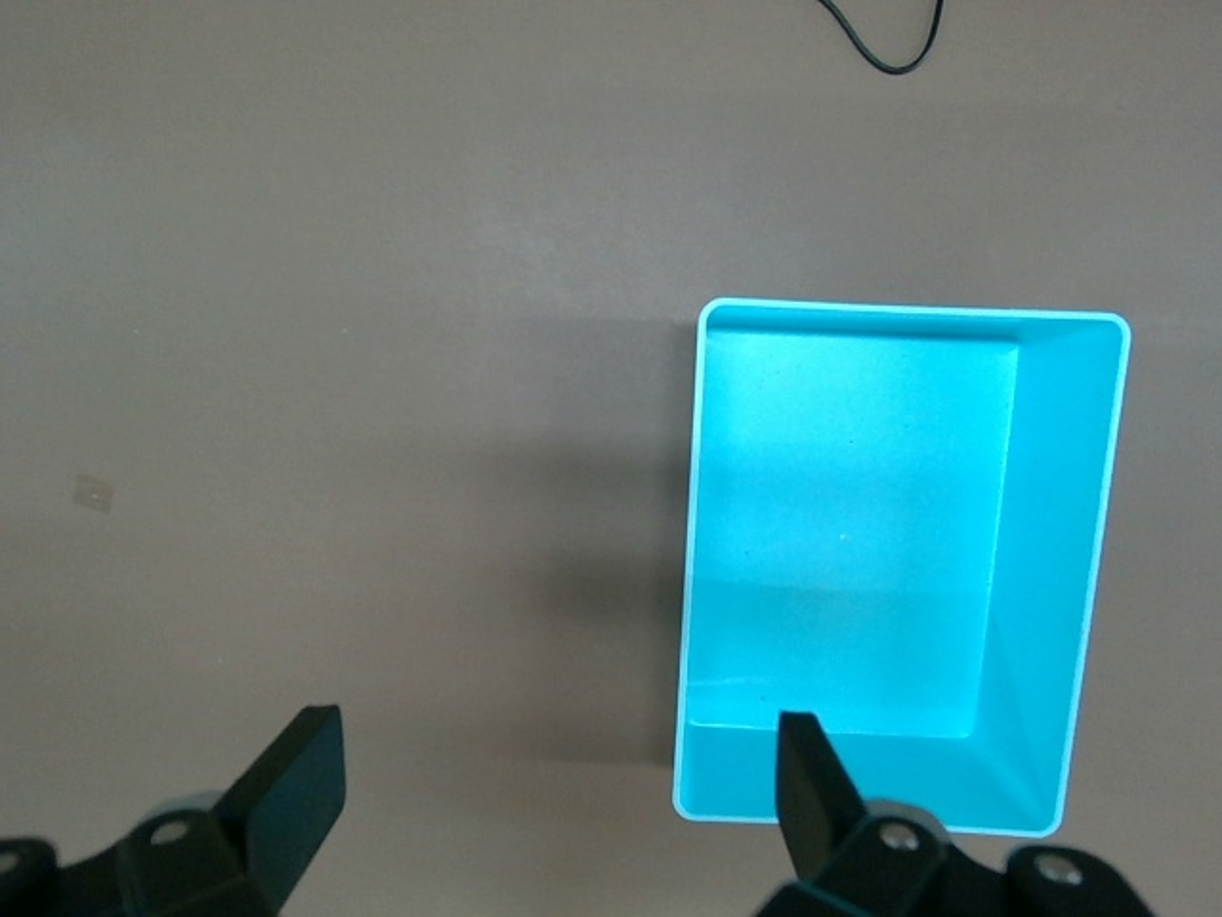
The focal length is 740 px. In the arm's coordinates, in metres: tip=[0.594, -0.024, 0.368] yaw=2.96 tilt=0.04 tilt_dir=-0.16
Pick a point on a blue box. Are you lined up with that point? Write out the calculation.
Blue box: pixel (902, 463)
Spot straight below the gripper: (616, 484)
Gap right in the picture ≈ 0.203 m
Gap up in the picture ≈ 0.013 m
Picture right, in the arm's axes = (cos(yaw), sin(yaw)) = (cos(2.96), sin(2.96)) = (-0.984, 0.181)
Picture up, in the arm's axes = (-sin(yaw), cos(yaw)) = (-0.181, -0.984)
Move = gap right · picture right + gap up · picture up = 0.203 · (-0.984, 0.181) + 0.013 · (-0.181, -0.984) = (-0.202, 0.024) m
New position = tip + move = (0.594, -0.024) + (-0.202, 0.024) = (0.392, 0.000) m
Distance to move = √((-0.202)² + 0.024²) = 0.203 m
Lined up (within 0.02 m)? 0.203 ≥ 0.02, so no
